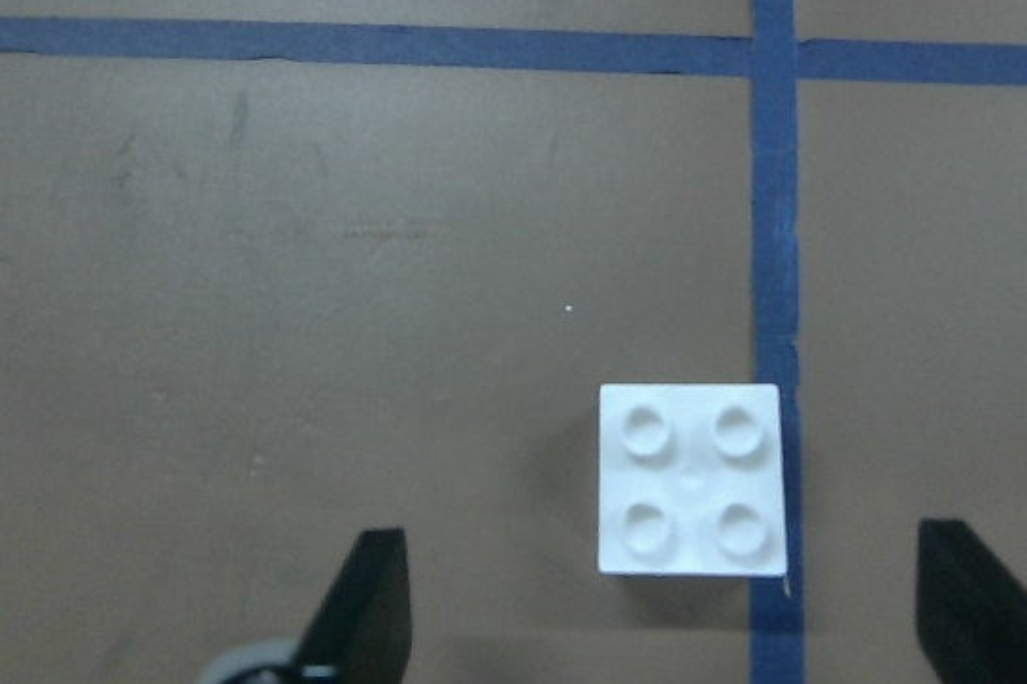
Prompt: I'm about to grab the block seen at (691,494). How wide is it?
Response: Best guess: 0.03 m.

